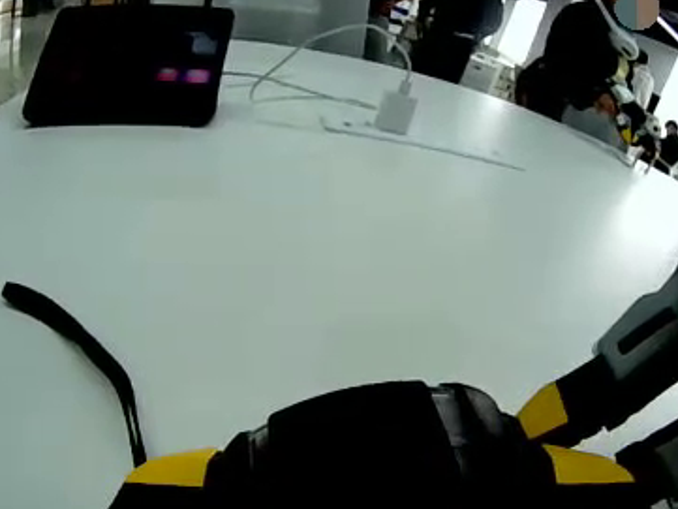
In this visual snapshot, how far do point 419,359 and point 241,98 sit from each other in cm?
42.3

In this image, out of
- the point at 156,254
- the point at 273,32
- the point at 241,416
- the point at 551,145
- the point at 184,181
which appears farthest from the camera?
the point at 273,32

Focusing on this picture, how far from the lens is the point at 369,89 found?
27.36 inches

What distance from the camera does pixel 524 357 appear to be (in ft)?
0.730

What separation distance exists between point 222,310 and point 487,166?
42.1 cm

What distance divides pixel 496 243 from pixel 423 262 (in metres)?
0.095

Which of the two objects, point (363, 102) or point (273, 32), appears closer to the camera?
point (363, 102)

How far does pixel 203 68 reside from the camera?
381 millimetres

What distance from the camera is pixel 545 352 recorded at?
9.06 inches

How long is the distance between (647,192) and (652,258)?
523 mm

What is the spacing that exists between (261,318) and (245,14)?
3.313 feet

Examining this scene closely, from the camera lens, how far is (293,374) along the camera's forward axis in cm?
18.1

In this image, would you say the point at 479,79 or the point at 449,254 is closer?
the point at 449,254

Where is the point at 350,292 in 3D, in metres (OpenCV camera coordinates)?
(0.007, 0.022, 0.237)

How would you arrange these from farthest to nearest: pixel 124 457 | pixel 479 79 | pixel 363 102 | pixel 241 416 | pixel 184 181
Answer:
pixel 479 79
pixel 363 102
pixel 184 181
pixel 241 416
pixel 124 457

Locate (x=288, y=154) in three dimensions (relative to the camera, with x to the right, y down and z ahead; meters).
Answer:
(-0.050, -0.095, 0.373)

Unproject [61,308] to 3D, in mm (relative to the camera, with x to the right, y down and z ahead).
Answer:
(-143, 25, 165)

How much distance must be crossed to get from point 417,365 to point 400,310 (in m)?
0.040

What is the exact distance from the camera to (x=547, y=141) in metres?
0.801

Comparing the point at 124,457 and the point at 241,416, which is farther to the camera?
the point at 241,416

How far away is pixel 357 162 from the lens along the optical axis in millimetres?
397

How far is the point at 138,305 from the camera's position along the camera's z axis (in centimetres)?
19.0

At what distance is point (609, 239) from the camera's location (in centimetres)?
42.4
